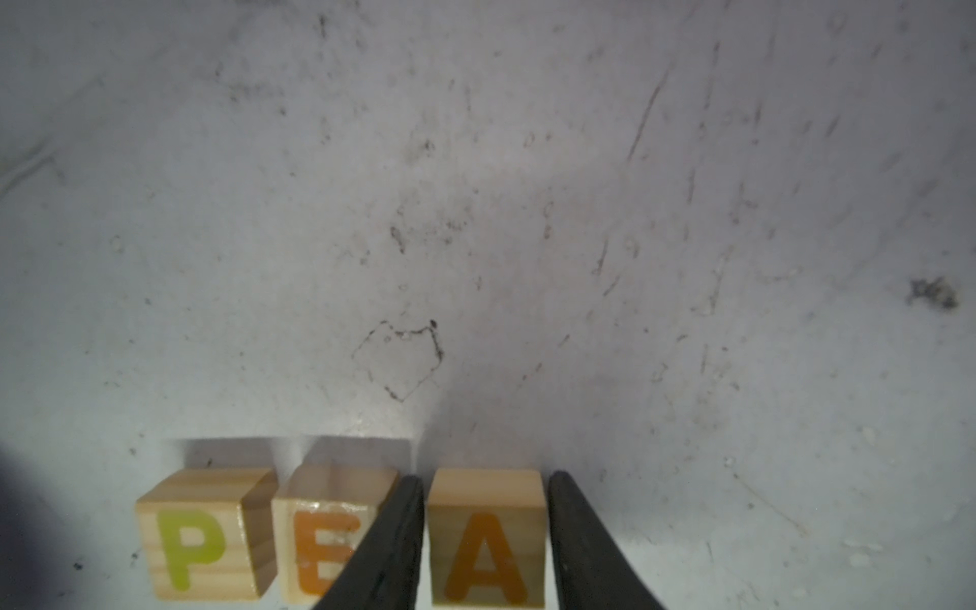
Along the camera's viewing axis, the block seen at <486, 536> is 8.5 centimetres out.
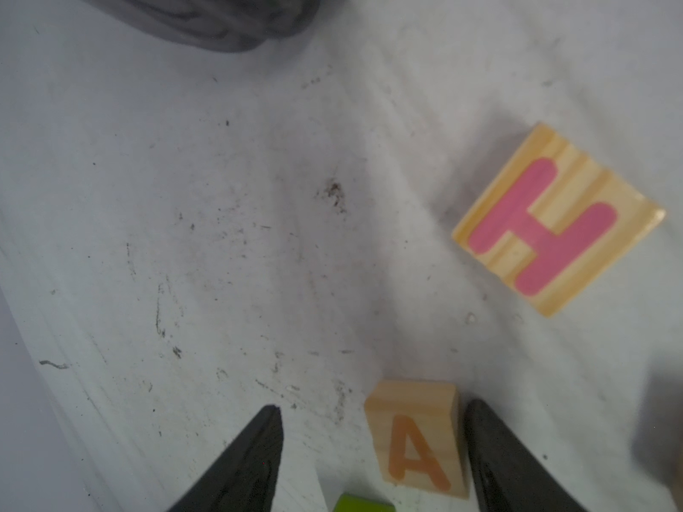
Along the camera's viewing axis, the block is 9.0 centimetres out.
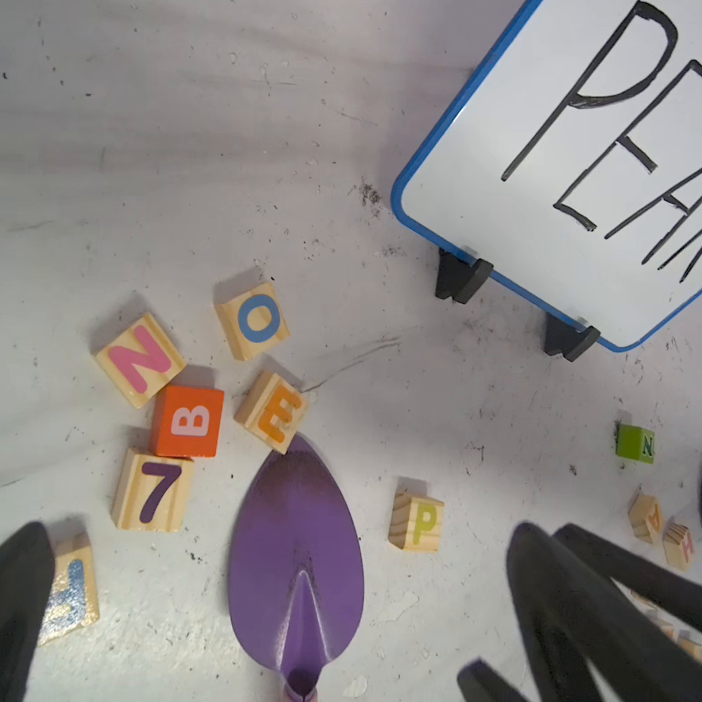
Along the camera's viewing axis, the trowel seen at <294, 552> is 22.8 centimetres out.
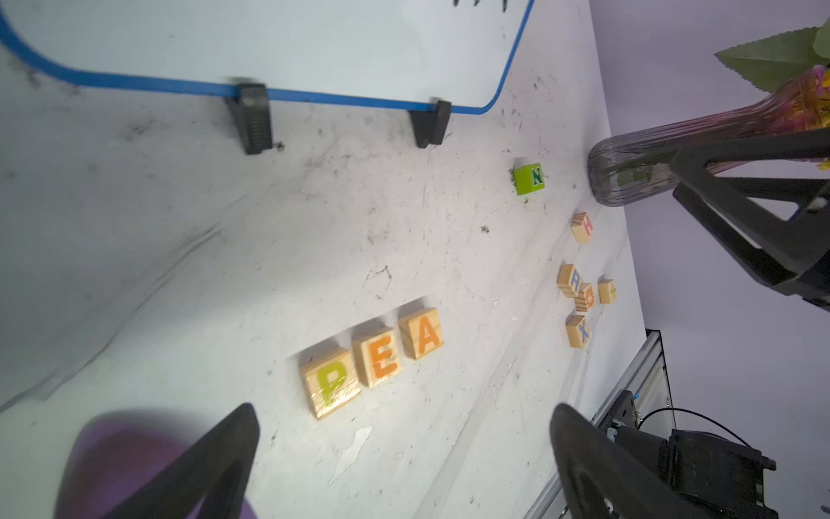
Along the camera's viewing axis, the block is 22.4 centimetres out.
